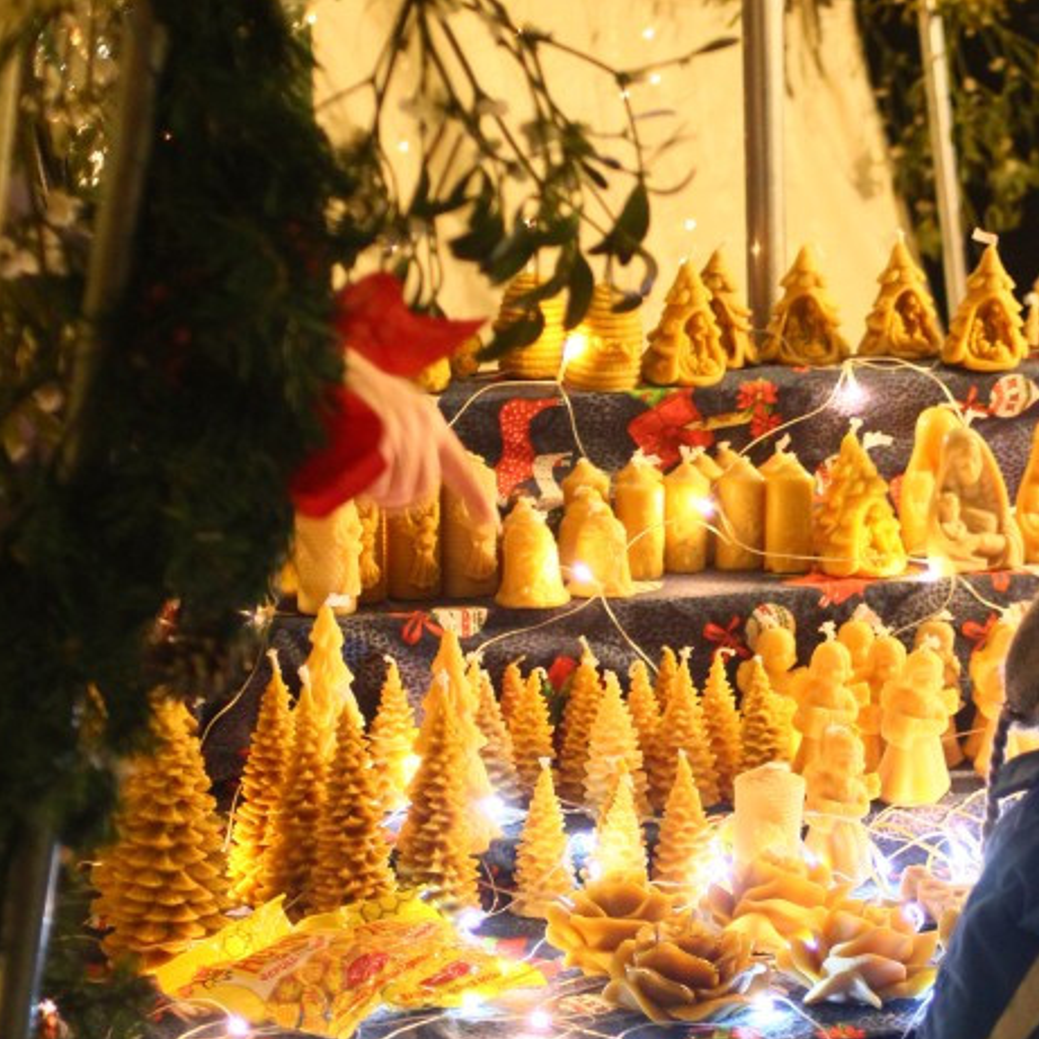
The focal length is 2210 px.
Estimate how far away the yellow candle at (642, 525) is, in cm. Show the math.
Edge pixels: (637, 452), (642, 582)
Physical size ~ 18.2 cm
Size in pixels = sqrt((642 - 637)**2 + (582 - 452)**2) = 130 px
Distance from the camera = focal length * physical size / size in pixels = 2210 * 18.2 / 130 = 309.4 cm
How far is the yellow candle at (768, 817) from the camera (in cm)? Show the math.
Edge pixels: (769, 763), (769, 862)
Physical size ~ 11.5 cm
Size in pixels = 862 - 763 = 99 px
Distance from the camera = focal length * physical size / size in pixels = 2210 * 11.5 / 99 = 256.7 cm
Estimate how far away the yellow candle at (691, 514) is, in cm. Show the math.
Edge pixels: (688, 455), (689, 574)
Physical size ~ 17.0 cm
Size in pixels = sqrt((689 - 688)**2 + (574 - 455)**2) = 119 px
Distance from the camera = focal length * physical size / size in pixels = 2210 * 17.0 / 119 = 315.7 cm
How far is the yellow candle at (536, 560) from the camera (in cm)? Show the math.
Edge pixels: (529, 498), (529, 610)
Physical size ~ 15.0 cm
Size in pixels = 610 - 498 = 112 px
Distance from the camera = focal length * physical size / size in pixels = 2210 * 15.0 / 112 = 296.0 cm
